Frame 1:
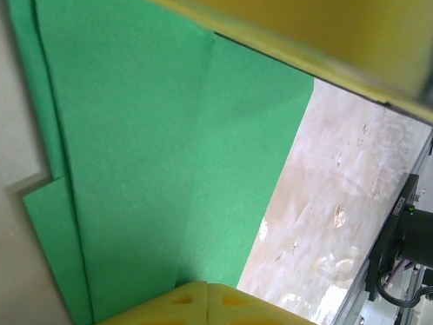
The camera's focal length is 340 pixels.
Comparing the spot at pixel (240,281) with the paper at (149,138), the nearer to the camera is the paper at (149,138).
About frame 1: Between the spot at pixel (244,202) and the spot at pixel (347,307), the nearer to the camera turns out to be the spot at pixel (244,202).
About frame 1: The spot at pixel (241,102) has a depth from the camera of 9.2 centimeters.
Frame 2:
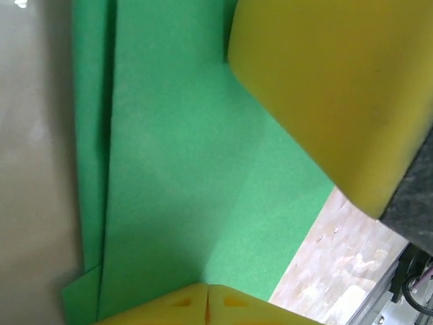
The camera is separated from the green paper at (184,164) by 7.0 centimeters.
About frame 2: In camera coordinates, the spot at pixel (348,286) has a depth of 21.7 centimeters.
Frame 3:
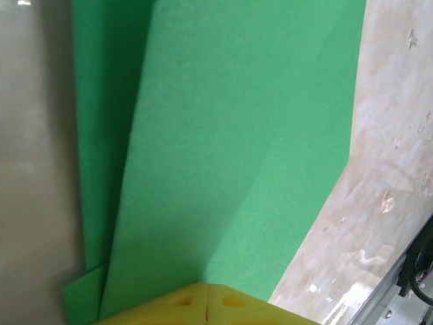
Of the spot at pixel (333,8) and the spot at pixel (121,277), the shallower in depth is the spot at pixel (121,277).
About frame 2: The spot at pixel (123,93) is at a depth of 5.4 centimeters.
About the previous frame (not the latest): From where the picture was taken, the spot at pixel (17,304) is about 5.3 centimeters away.
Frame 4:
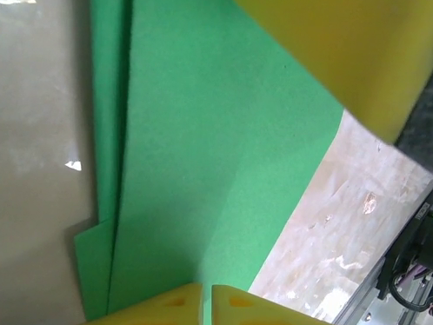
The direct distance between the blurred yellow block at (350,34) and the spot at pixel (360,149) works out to 13.1 centimeters.
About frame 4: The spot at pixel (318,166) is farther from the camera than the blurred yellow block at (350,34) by 9.0 centimeters.
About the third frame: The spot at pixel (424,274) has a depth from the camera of 35.2 centimeters.
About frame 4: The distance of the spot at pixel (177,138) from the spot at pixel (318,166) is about 7.8 centimeters.
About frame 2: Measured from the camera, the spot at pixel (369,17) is 3.9 centimeters away.
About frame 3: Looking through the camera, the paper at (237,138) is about 7.9 centimeters away.
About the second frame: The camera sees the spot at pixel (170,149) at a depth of 6.5 centimeters.
